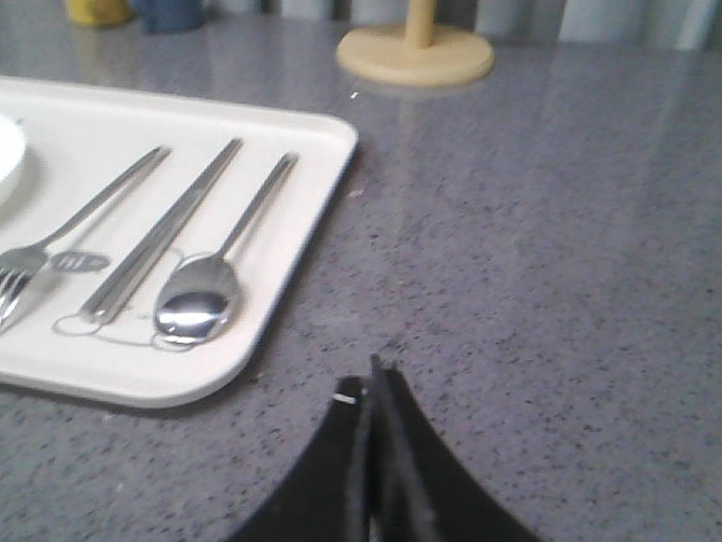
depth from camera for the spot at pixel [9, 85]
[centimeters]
roughly 47.8 centimeters
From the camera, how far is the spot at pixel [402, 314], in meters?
roughly 0.293 meters
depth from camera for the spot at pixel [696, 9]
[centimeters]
roughly 60.0 centimeters
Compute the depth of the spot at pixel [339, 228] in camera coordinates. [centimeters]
roughly 35.2 centimeters
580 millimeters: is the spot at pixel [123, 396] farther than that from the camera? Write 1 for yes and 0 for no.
0
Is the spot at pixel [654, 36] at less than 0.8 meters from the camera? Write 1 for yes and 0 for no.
1
